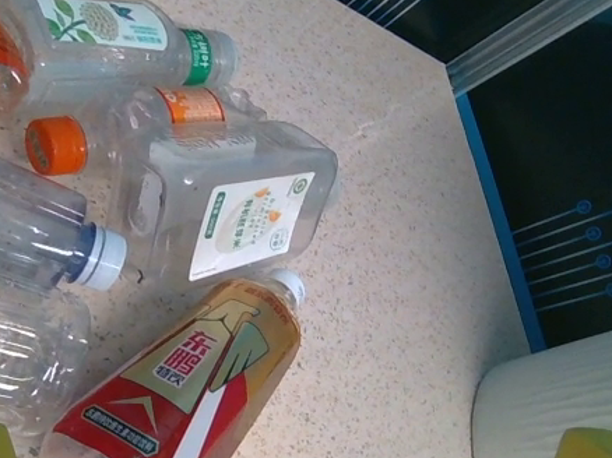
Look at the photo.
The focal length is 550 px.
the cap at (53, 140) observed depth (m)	0.273
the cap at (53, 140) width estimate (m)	0.032
